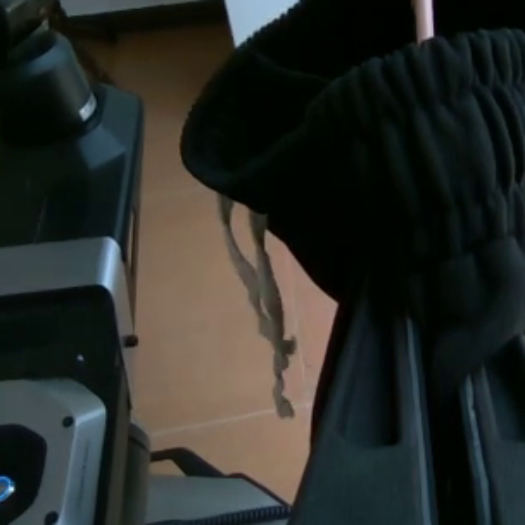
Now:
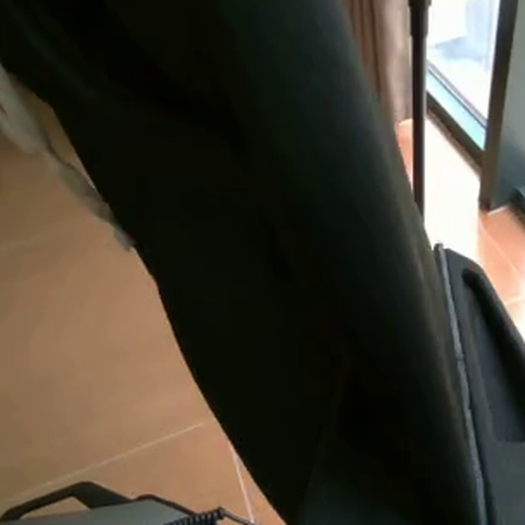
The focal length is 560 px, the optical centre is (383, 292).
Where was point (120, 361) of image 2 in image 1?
[217, 331]
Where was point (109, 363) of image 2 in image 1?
[208, 331]
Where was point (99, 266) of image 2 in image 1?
[208, 234]
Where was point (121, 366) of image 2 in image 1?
[218, 337]
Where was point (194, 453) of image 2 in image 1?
[277, 435]
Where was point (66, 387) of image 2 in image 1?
[165, 347]
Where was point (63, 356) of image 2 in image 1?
[166, 316]
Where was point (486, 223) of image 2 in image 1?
out of view
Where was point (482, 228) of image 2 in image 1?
out of view
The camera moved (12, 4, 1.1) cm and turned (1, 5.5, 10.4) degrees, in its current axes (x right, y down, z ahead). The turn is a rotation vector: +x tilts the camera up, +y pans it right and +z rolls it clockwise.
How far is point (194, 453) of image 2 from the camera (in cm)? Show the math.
Match in image 1: (277, 435)
Lens distortion: small
Without the rotation = (277, 435) rotated by (-1, -5.5, -10.4) degrees = (249, 471)
Disparity in x = 249 - 194 = 55 px
Pixels from centre = 249 - 383 = -134 px
Depth = (focal length * move right - pixels from centre * move ahead) / disparity = (560 * 12 - (-134) * 1.1) / 55 = (6720 - (-147.4)) / 55 = 6867.4 / 55 = 124.9 cm
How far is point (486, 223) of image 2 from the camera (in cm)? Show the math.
Match in image 1: out of view, so can't triangulate
Depth by eye: about 163.2 cm
